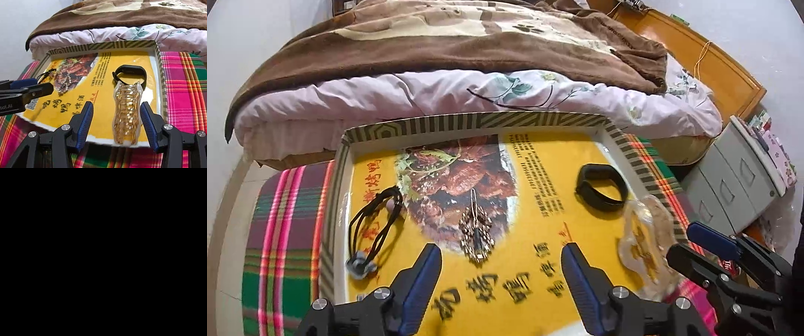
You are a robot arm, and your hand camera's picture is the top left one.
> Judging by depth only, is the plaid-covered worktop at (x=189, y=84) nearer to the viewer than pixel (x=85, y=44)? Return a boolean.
True
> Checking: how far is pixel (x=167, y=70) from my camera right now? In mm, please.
Around 224 millimetres
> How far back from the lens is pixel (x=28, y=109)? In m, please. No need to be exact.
Around 0.25 metres
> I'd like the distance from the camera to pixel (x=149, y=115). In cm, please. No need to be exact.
Around 9 centimetres
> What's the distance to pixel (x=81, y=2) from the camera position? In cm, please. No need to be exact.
Around 88 centimetres
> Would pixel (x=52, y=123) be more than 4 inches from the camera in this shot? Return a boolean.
True
